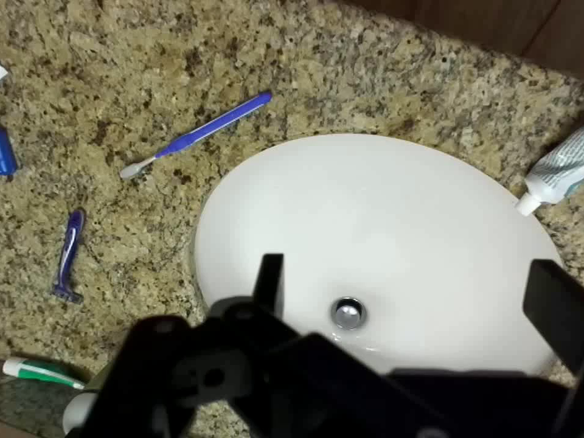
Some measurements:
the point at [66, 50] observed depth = 47.3 cm.
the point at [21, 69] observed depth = 49.3 cm.
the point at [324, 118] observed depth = 43.2 cm.
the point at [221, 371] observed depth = 11.4 cm.
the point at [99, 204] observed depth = 52.9 cm.
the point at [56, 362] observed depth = 64.8 cm.
